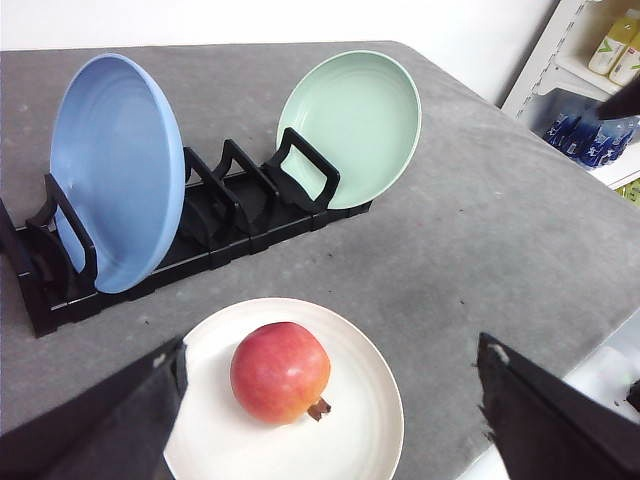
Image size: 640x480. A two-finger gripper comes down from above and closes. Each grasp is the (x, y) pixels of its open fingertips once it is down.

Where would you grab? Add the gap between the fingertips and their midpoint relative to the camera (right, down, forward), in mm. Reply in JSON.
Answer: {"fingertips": [[229, 347], [330, 397]], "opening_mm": 90, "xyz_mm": [-43, 107, 366]}

